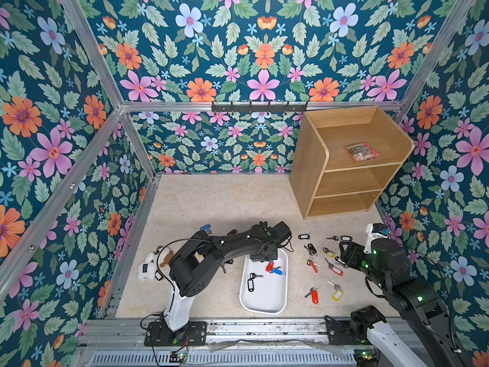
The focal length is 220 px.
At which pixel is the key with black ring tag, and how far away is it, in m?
(312, 251), 0.938 m
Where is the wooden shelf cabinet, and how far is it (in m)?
(323, 177), 0.823 m
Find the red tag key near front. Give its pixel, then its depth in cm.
(313, 290), 84.3 cm
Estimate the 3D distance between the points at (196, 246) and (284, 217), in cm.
60.6
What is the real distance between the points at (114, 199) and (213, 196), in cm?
43.2
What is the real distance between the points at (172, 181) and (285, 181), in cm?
60.5
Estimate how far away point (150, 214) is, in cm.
106.3
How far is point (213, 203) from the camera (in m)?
1.11
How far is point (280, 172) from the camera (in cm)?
126.5
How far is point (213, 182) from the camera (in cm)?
120.3
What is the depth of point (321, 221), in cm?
103.7
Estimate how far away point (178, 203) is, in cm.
111.0
